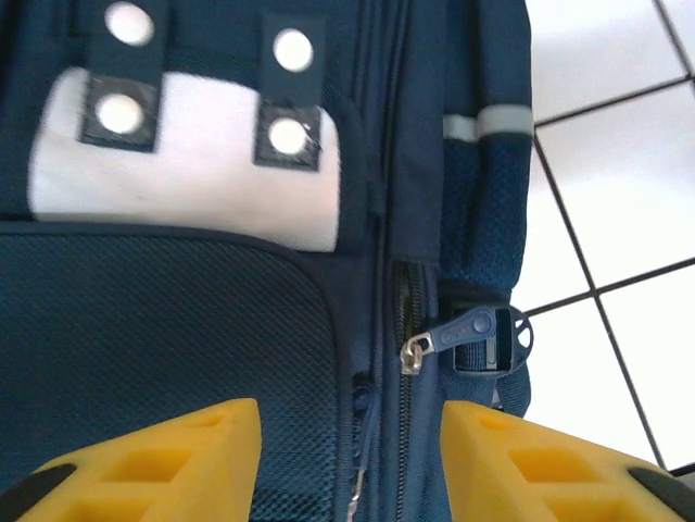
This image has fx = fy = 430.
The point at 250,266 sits 0.137 m from the camera.
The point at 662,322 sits 0.231 m from the camera.
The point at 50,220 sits 0.141 m from the camera.
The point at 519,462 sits 0.070 m from the camera.
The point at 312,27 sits 0.161 m from the camera.
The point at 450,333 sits 0.166 m from the camera.
